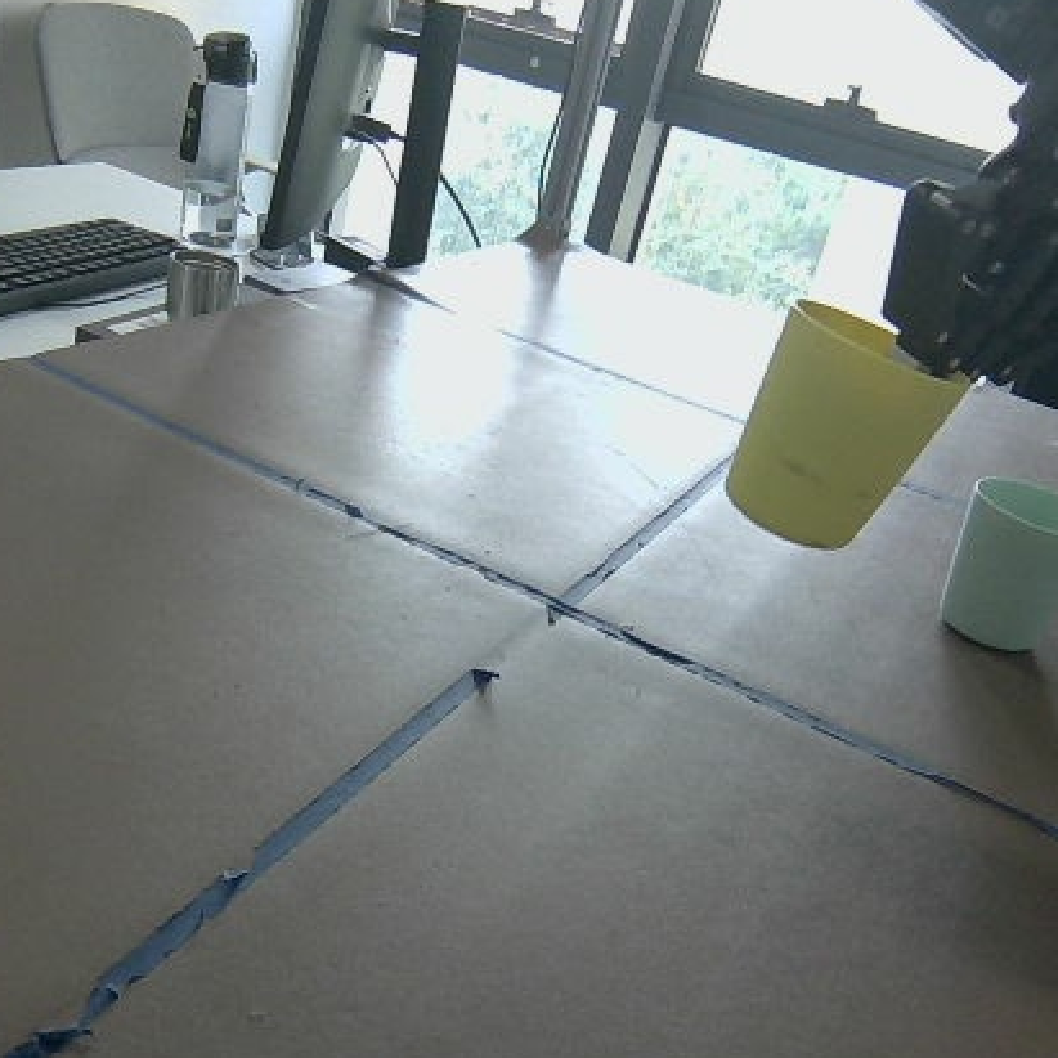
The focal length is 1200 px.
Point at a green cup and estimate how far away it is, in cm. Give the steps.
Location: (1030, 541)
Opposite edges: (1000, 647), (1049, 489)
Apparent size = √((1049 − 1000)² + (647 − 489)²) = 165 px
Actual size ≈ 9.8 cm
Distance from the camera = focal length × actual size / apparent size = 1200 × 9.8 / 165 = 71.3 cm
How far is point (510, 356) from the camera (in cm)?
100.4
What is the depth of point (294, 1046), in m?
0.365
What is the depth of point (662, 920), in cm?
44.6
